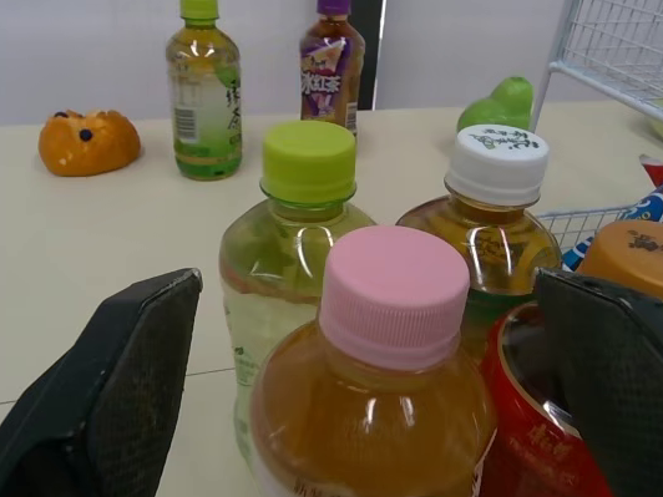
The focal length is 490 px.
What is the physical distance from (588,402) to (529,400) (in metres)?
0.035

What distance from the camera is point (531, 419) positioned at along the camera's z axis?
116 millimetres

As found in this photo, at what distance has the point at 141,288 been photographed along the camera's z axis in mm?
85

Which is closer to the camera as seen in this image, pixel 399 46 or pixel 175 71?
pixel 175 71

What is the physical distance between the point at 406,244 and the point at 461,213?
0.068 metres

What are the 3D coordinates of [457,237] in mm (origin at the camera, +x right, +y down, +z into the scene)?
(42, -4, 164)

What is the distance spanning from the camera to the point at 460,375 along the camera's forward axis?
0.107 metres

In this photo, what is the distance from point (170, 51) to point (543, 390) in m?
0.386

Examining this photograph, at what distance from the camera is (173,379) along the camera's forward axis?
8.5 centimetres

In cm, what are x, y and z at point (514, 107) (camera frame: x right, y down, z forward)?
(18.0, -13.9, 48.2)

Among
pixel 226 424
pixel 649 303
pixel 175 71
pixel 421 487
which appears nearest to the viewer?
pixel 649 303

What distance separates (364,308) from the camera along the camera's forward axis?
9.1 centimetres

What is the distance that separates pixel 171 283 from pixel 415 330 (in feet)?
0.149

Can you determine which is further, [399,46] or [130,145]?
[399,46]

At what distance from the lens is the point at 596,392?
0.082 metres

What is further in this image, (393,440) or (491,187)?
(491,187)

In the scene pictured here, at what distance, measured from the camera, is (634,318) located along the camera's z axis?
0.072 meters

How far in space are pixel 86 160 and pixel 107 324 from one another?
1.389 feet

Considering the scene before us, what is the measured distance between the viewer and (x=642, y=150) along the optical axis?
1.838ft

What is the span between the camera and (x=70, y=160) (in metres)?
0.434

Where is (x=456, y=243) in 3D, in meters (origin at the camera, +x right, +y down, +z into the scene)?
(0.041, -0.002, 0.163)

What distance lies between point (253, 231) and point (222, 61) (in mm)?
289

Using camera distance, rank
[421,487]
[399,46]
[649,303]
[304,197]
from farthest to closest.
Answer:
[399,46] > [304,197] > [421,487] > [649,303]
